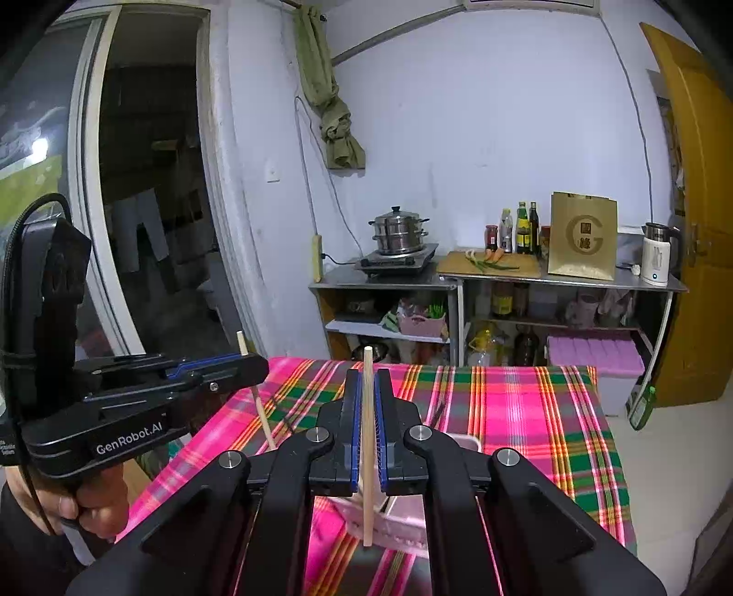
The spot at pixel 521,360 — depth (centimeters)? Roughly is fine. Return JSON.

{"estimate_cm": 141}

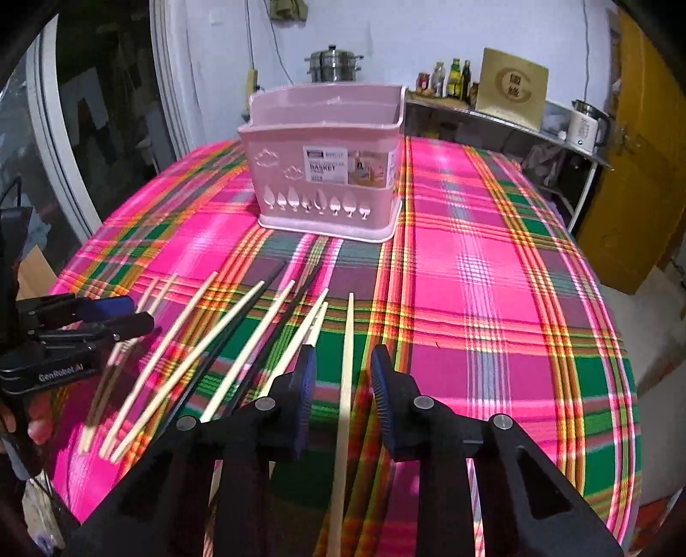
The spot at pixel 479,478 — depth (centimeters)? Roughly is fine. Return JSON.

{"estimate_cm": 6}

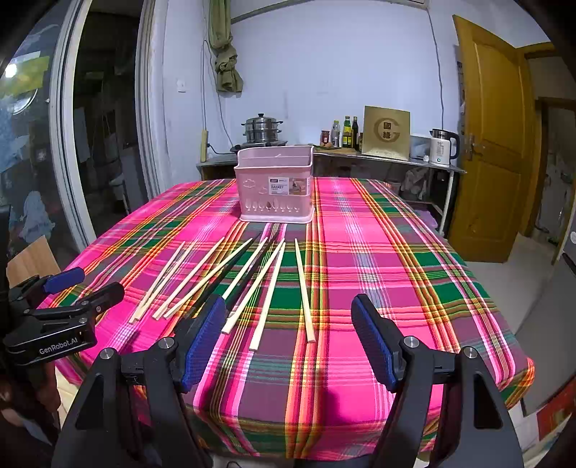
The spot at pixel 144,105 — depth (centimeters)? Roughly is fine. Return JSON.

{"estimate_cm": 98}

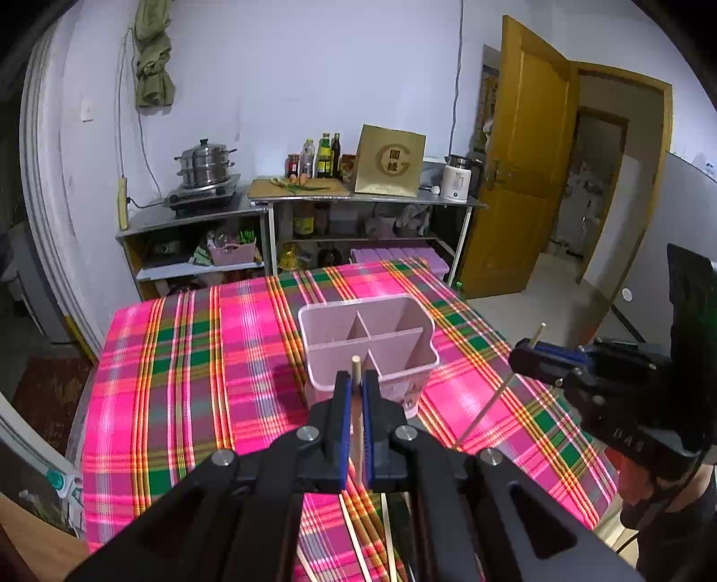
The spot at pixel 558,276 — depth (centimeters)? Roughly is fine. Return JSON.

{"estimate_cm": 241}

